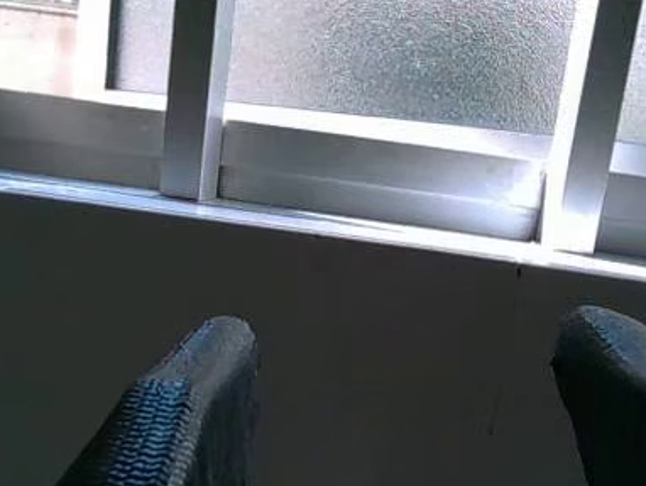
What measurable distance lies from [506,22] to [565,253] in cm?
11.9

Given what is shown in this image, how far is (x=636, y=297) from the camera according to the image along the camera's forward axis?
0.218 meters

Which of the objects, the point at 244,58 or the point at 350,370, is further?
the point at 244,58

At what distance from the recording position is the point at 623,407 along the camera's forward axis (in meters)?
0.075

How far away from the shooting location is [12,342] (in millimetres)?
243

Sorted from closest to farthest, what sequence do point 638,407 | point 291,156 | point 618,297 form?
point 638,407 → point 618,297 → point 291,156

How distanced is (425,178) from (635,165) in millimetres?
100

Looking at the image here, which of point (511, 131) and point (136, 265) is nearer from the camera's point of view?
point (136, 265)

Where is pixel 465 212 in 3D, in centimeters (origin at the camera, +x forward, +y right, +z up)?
(29.7, 6.2, 1.3)

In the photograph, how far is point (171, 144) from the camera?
285 mm

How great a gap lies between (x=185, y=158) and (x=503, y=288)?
0.459ft

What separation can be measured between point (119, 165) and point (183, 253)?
0.096 m

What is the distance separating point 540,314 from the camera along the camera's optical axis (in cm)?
22.1

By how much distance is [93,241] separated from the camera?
9.28 inches

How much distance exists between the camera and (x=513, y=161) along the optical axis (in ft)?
0.967

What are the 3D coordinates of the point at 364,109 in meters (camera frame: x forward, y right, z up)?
(0.324, 0.019, 0.062)

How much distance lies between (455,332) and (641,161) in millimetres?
152

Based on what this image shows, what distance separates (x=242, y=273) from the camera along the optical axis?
23.1 cm

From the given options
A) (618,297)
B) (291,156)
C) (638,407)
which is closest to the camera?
(638,407)

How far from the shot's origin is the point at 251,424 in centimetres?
9.6

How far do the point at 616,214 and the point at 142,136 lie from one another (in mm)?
205

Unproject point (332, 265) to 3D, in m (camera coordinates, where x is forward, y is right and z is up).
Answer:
(0.227, 0.003, -0.008)

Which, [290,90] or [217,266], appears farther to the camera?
[290,90]
